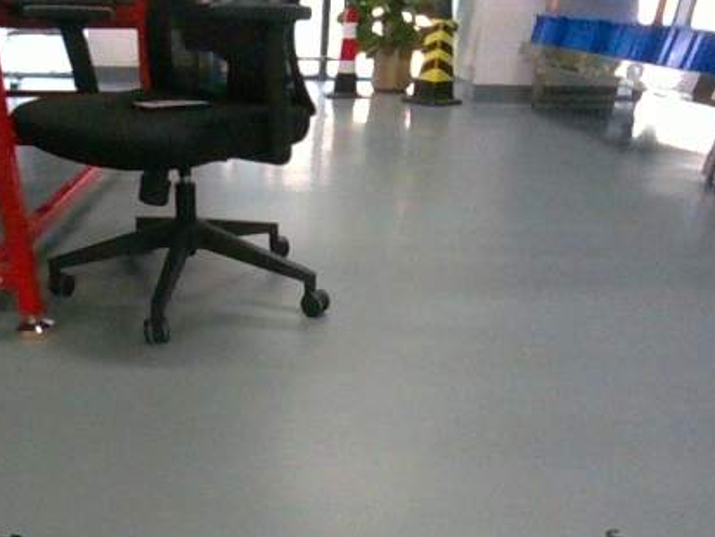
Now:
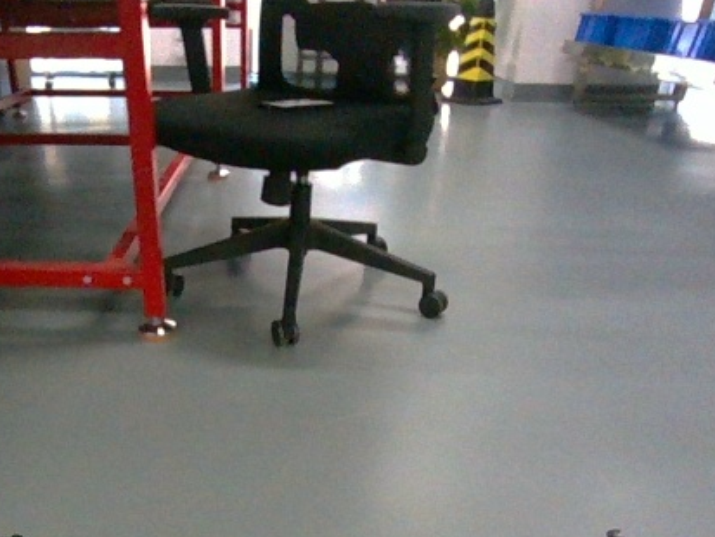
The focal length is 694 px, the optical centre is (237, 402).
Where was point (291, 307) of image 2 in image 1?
[159, 306]
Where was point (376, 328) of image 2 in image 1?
[256, 327]
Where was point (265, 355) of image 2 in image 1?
[138, 354]
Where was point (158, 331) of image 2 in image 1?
[36, 330]
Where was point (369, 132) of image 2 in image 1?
[224, 131]
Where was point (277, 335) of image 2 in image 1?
[148, 333]
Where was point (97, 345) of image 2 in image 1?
out of view
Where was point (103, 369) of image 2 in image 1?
out of view
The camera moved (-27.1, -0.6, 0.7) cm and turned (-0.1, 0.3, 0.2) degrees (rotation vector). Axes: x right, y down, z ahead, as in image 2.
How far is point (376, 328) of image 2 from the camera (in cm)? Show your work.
Same point in image 1: (256, 327)
Lens distortion: small
With the camera's turn undone = (256, 327) rotated by (0.1, -0.3, -0.2) degrees = (252, 326)
Shift in x = 252 - 376 = -124 px
Pixels from centre = 252 - 237 = 15 px
Depth = (focal length · move right - pixels from centre · move ahead) / shift = (694 · (-27.1) - 15 · 0.7) / (-124) = (-18807.4 - 10.5) / (-124) = -18817.9 / (-124) = 151.8 cm
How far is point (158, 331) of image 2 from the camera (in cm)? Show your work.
Same point in image 1: (36, 330)
Lens distortion: small
With the camera's turn undone = (36, 330) rotated by (0.1, -0.3, -0.2) degrees = (32, 329)
Shift in x = 32 - 158 = -126 px
Pixels from centre = 32 - 237 = -205 px
Depth = (focal length · move right - pixels from centre · move ahead) / shift = (694 · (-27.1) - (-205) · 0.7) / (-126) = (-18807.4 - (-143.5)) / (-126) = -18663.9 / (-126) = 148.1 cm
